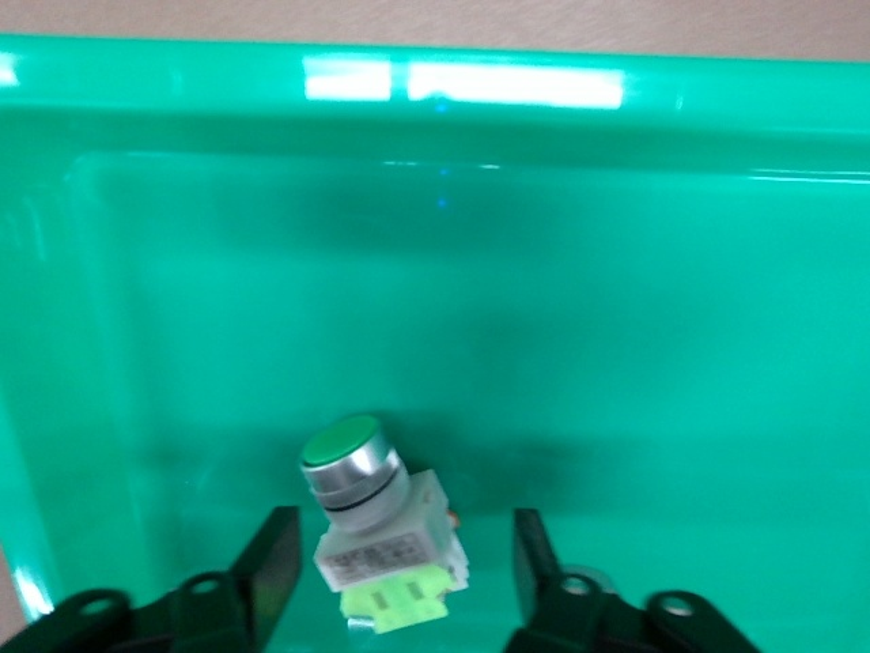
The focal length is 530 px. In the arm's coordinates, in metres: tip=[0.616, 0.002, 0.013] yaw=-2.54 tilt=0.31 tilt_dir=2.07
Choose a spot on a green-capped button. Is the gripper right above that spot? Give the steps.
Green-capped button: pixel (366, 509)
Spot straight below the gripper: (406, 531)
Gap right in the picture ≈ -0.009 m
Gap up in the picture ≈ 0.016 m
Picture right, in the arm's axes = (cos(yaw), sin(yaw)) = (cos(-2.54), sin(-2.54)) = (-0.824, -0.566)
Picture up, in the arm's axes = (-sin(yaw), cos(yaw)) = (0.566, -0.824)
Move = gap right * picture right + gap up * picture up = -0.009 * (-0.824, -0.566) + 0.016 * (0.566, -0.824) = (0.016, -0.008) m
New position = tip + move = (0.616, 0.002) + (0.016, -0.008) = (0.632, -0.006) m
Length of the move = sqrt(0.016^2 + (-0.008)^2) = 0.018 m
Lined up (within 0.02 m)? 0.018 < 0.02, so yes
